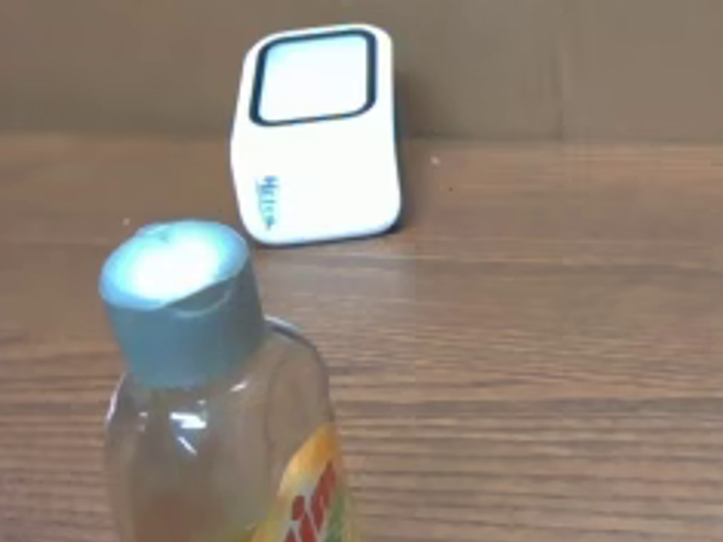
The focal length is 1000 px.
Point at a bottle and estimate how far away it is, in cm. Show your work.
Location: (223, 460)
Endpoints: (118, 519), (343, 466)
Apparent size = sqrt((343 - 118)**2 + (519 - 466)**2) = 231 px
True size ~ 5.0 cm
Distance = focal length * true size / apparent size = 1000 * 5.0 / 231 = 21.6 cm
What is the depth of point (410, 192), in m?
0.607
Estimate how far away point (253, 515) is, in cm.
21.6
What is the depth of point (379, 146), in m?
0.539
